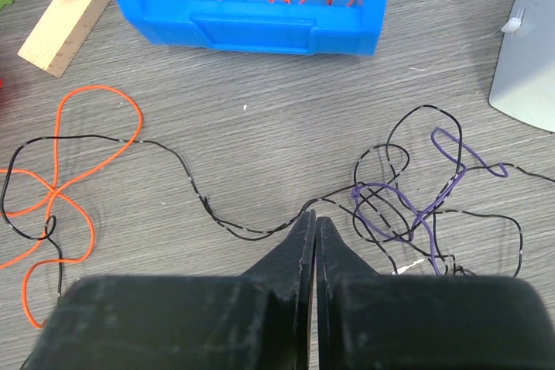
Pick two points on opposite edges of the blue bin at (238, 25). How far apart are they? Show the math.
Physical size ≈ 15.1 cm
Opposite edges: (135, 26), (381, 26)
Size in pixels = 381 − 135 = 246 px
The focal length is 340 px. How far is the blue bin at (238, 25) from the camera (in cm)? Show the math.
Distance = focal length × physical size / size in pixels = 340 × 15.1 / 246 = 20.9 cm
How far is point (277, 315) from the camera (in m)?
0.045
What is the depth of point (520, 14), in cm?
23.5
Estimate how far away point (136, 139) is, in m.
0.247
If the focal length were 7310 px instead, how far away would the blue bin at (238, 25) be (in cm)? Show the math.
Distance = focal length × physical size / size in pixels = 7310 × 15.1 / 246 = 448.7 cm
